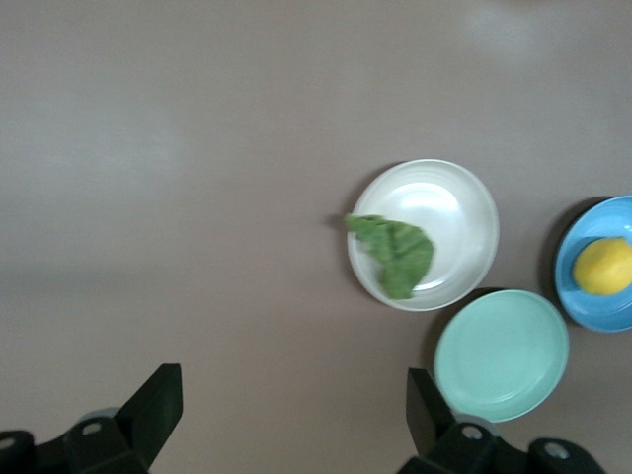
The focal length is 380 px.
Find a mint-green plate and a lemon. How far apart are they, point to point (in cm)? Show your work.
Mint-green plate: pixel (501, 357), depth ≈ 55.1 cm
Lemon: pixel (602, 269), depth ≈ 50.7 cm
Gap in the image plane ≈ 17.6 cm
Depth gap = 55.1 − 50.7 = 4.4 cm
Straight-line distance = √(gap in the image plane² + depth gap²) = √(17.6² + 4.4²) = 18.1 cm
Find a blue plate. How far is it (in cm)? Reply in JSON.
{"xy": [608, 219], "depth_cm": 54.1}
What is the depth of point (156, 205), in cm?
46.7
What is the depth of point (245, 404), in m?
0.52
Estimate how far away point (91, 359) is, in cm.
48.5
